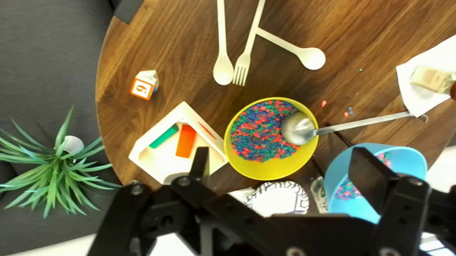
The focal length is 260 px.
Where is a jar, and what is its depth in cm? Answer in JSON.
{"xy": [431, 79], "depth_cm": 47.2}
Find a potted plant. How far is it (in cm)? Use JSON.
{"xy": [57, 161], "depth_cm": 104.0}
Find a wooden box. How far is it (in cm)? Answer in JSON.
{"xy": [165, 156], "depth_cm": 54.0}
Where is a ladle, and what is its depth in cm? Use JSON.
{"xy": [363, 123], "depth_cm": 51.3}
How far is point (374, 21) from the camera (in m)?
0.464
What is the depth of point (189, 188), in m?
0.110
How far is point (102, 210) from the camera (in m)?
1.312
